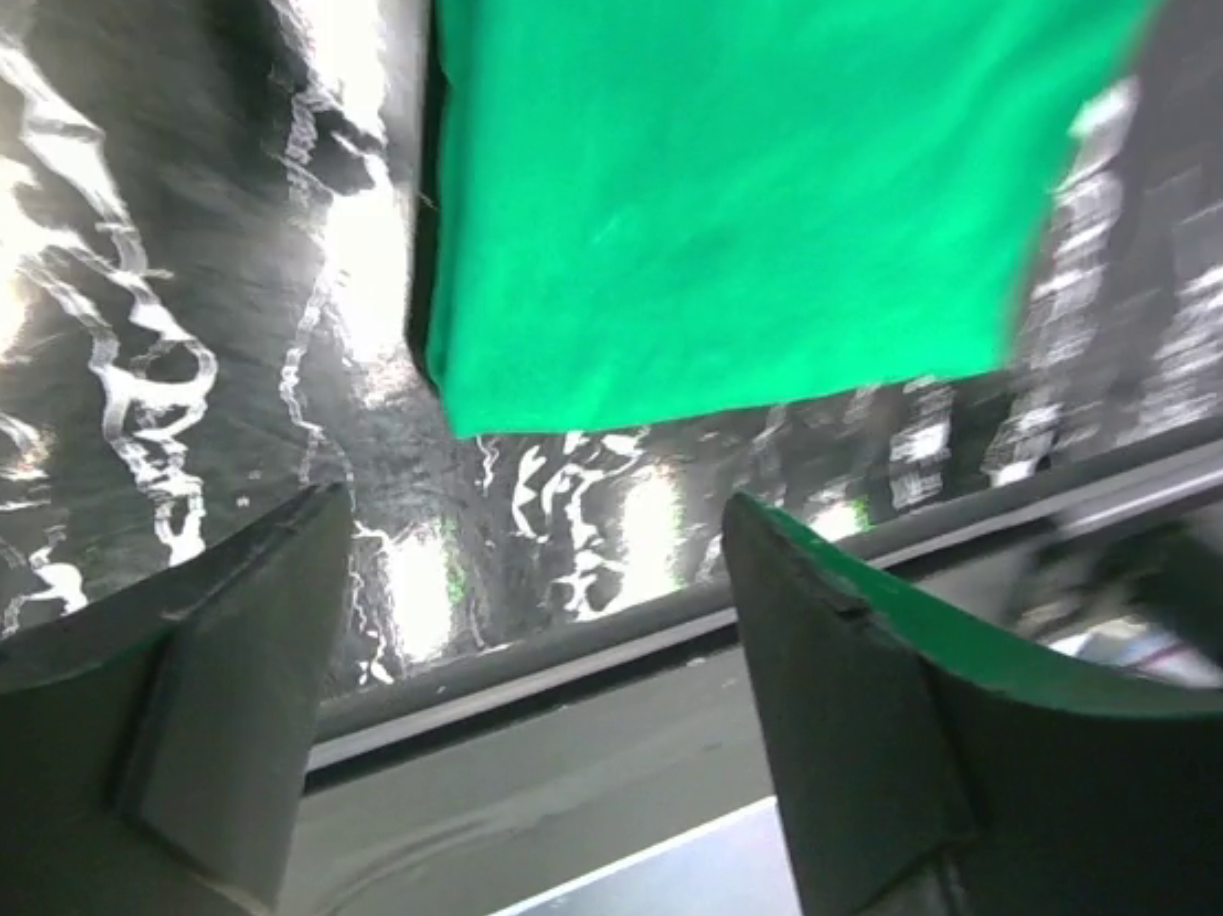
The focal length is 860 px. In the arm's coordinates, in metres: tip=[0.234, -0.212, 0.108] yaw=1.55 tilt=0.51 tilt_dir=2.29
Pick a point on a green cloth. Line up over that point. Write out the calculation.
Green cloth: pixel (762, 100)
Where the gripper would land: (391, 282)
Gap right in the image ≈ 0.091 m
Gap up in the image ≈ 0.049 m
Image right, in the arm's axes = (cos(yaw), sin(yaw)) = (cos(1.55), sin(1.55)) = (0.021, 1.000)
Image up, in the arm's axes = (-sin(yaw), cos(yaw)) = (-1.000, 0.021)
Move = gap right × image right + gap up × image up = 0.091 × (0.021, 1.000) + 0.049 × (-1.000, 0.021) = (-0.047, 0.092) m
New position = tip + move = (0.234, -0.212) + (-0.047, 0.092) = (0.187, -0.120) m
Length of the move = √((-0.047)² + 0.092²) = 0.103 m
Lined up before moving (within 0.02 m)? 0.103 ≥ 0.02, so no
